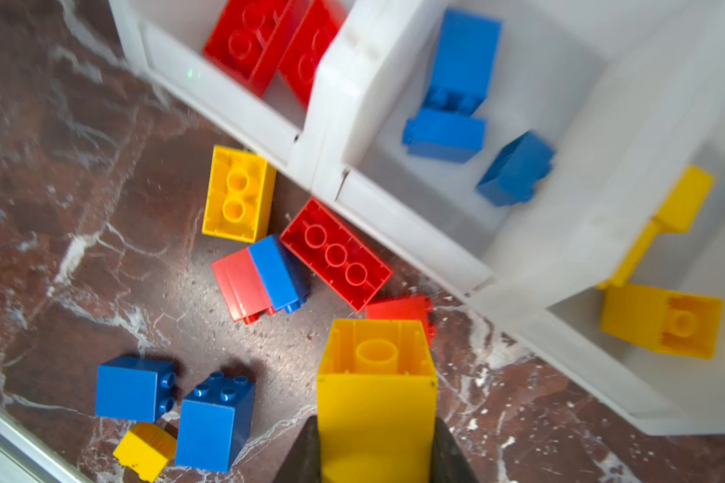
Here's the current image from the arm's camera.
A person faces the camera. To push the blue brick at pixel <468, 39> toward the blue lego at pixel <215, 424>, which way should they slide it, their right or left? -> right
From the camera's angle, does the blue brick at pixel <468, 39> head right if it's pushed away from the red lego at pixel <318, 238>? -> yes
